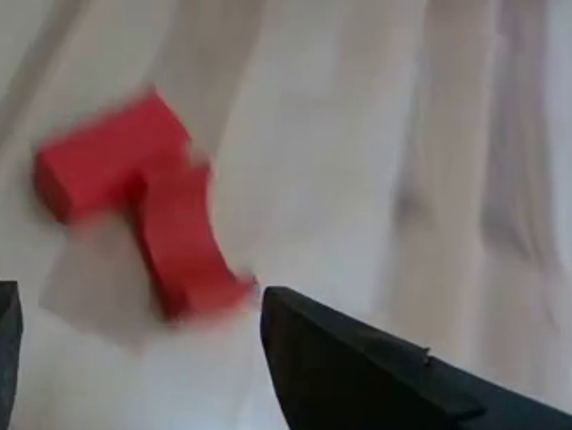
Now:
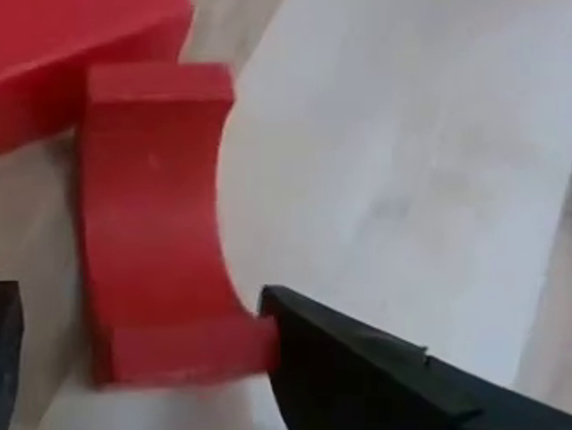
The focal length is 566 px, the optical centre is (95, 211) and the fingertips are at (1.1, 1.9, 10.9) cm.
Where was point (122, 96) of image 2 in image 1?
[157, 178]
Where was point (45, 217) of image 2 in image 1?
[125, 248]
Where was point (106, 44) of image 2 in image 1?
[148, 156]
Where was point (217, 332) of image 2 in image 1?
[231, 286]
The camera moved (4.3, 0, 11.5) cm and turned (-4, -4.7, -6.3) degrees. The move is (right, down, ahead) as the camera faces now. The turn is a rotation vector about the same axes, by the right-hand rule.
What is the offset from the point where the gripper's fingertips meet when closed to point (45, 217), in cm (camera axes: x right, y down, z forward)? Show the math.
Same point in image 1: (125, 248)
Lens distortion: small
Without the rotation = (125, 248) rotated by (4, 4.7, 6.3) degrees = (170, 214)
Parallax in x = 170 - 45 = 125 px
Pixels from centre = 170 - 95 = 75 px
Depth = (focal length × move right - pixels from centre × move ahead) / parallax = (566 × 4.3 - 75 × 11.5) / 125 = (2433.8 - 862.5) / 125 = 1571.3 / 125 = 12.6 cm
Right of the camera = (x - centre x) × depth / focal length = (45 - 95) × 12.6 / 566 = -1.1 cm
Down from the camera = (y - centre y) × depth / focal length = (217 - 211) × 12.6 / 566 = 0.1 cm
From the fingertips = (right, down, depth) - fingertips = (-1.1, 0.1, 12.6) - (1.1, 1.9, 10.9) = (-2.2, -1.8, 1.7) cm
Between the fingers? no
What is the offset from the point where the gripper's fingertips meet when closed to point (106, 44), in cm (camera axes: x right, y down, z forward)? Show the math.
Same point in image 1: (148, 156)
Lens distortion: small
Without the rotation = (148, 156) rotated by (4, 4.7, 6.3) degrees = (204, 124)
Parallax in x = 204 - 106 = 98 px
Pixels from centre = 204 - 95 = 109 px
Depth = (focal length × move right - pixels from centre × move ahead) / parallax = (566 × 4.3 - 109 × 11.5) / 98 = (2433.8 - 1253.5) / 98 = 1180.3 / 98 = 12.0 cm
Right of the camera = (x - centre x) × depth / focal length = (106 - 95) × 12.0 / 566 = 0.2 cm
Down from the camera = (y - centre y) × depth / focal length = (44 - 211) × 12.0 / 566 = -3.5 cm
From the fingertips = (right, down, depth) - fingertips = (0.2, -3.5, 12.0) - (1.1, 1.9, 10.9) = (-0.9, -5.4, 1.1) cm
Between the fingers? no
